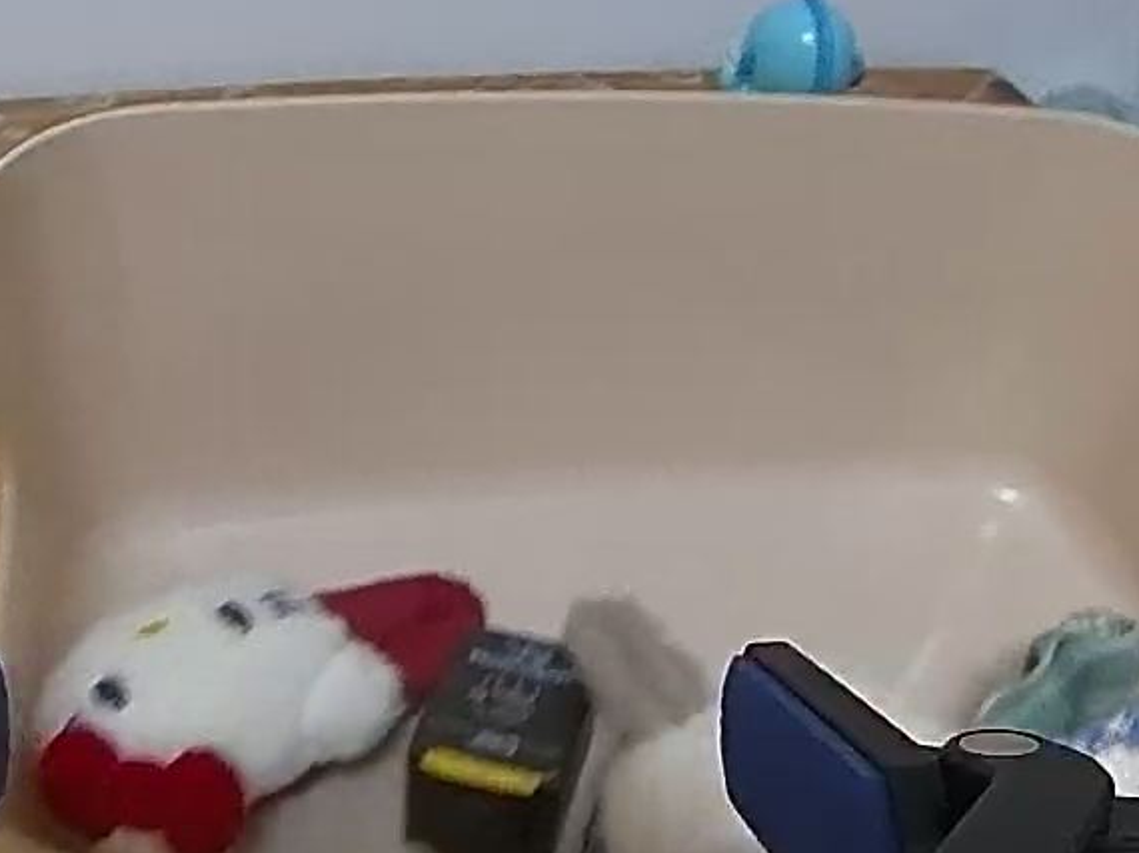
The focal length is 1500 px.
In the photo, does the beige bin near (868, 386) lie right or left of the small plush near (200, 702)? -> right
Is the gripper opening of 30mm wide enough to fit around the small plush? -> No.
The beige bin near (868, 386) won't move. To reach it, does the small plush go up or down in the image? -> up
